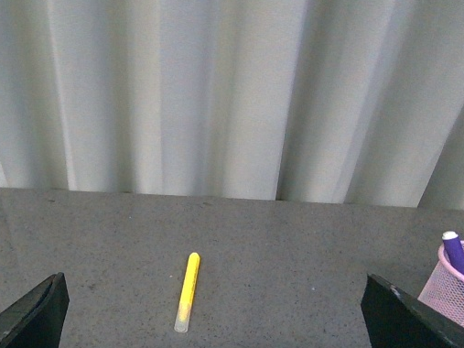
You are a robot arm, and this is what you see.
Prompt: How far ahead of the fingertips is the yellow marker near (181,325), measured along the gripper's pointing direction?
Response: 220 millimeters or so.

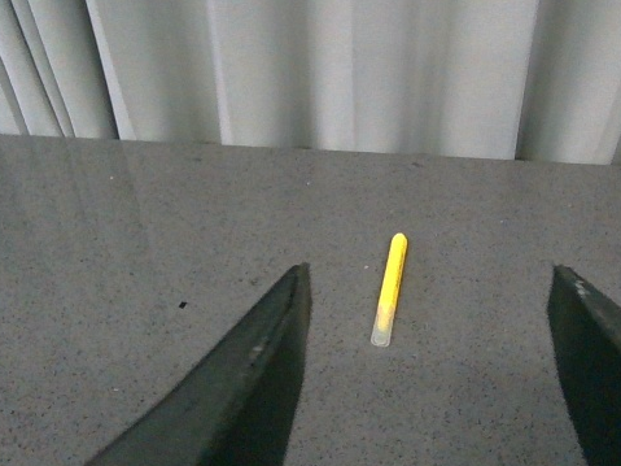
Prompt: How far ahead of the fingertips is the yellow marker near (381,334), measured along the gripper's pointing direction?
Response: 223 millimeters or so.

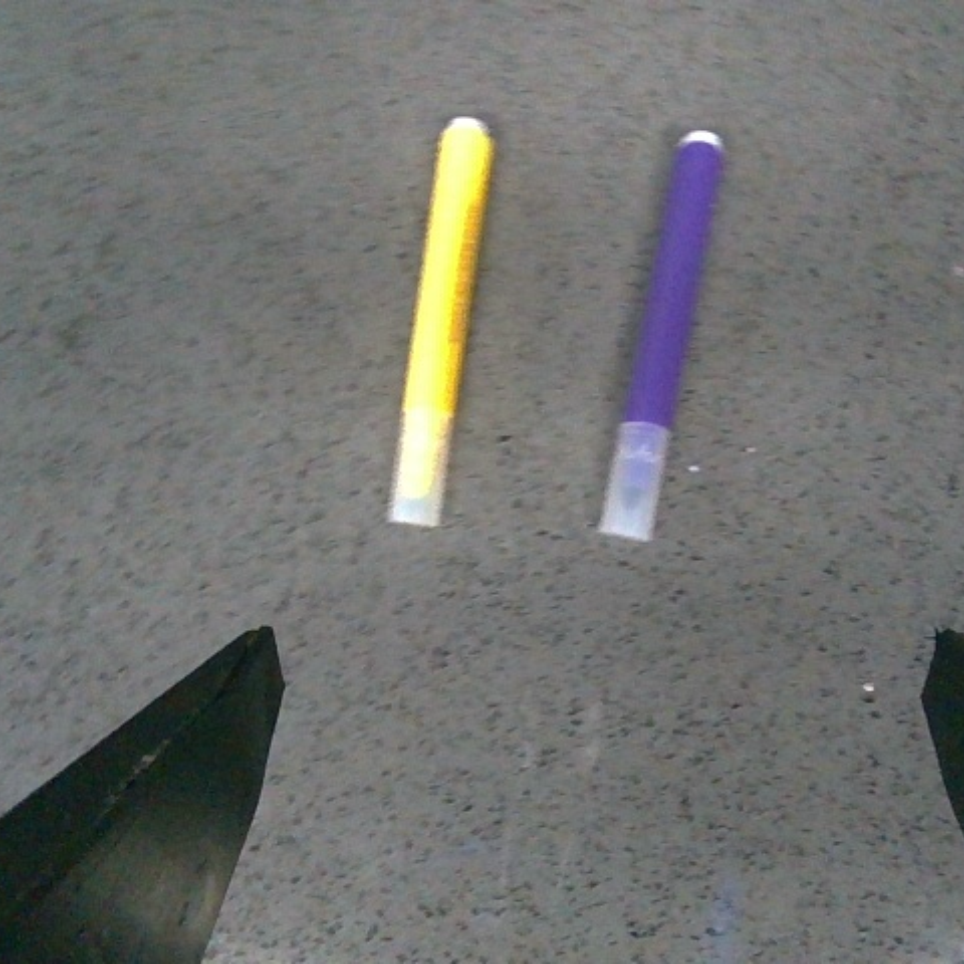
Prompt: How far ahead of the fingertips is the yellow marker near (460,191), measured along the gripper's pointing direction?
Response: 187 millimeters or so.

